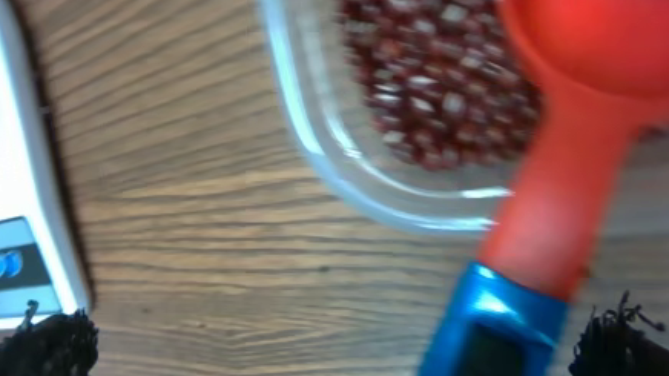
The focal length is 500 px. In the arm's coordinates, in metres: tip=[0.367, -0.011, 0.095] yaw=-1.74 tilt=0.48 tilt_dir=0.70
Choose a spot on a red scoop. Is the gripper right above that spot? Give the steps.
Red scoop: pixel (645, 51)
Going straight down, the gripper lands at: (442, 219)
Error right in the image ~ 0.057 m
Error up in the image ~ 0.057 m
Image right, in the arm's axes = (cos(yaw), sin(yaw)) = (cos(-1.74), sin(-1.74)) = (-0.168, -0.986)
Image up, in the arm's axes = (-sin(yaw), cos(yaw)) = (0.986, -0.168)
Move = error right * image right + error up * image up = 0.057 * (-0.168, -0.986) + 0.057 * (0.986, -0.168) = (0.047, -0.066) m
Target = tip + move = (0.367, -0.011) + (0.047, -0.066) = (0.414, -0.077) m
Length of the move = sqrt(0.047**2 + (-0.066)**2) = 0.081 m
Lined up (within 0.02 m)? 0.081 >= 0.02, so no
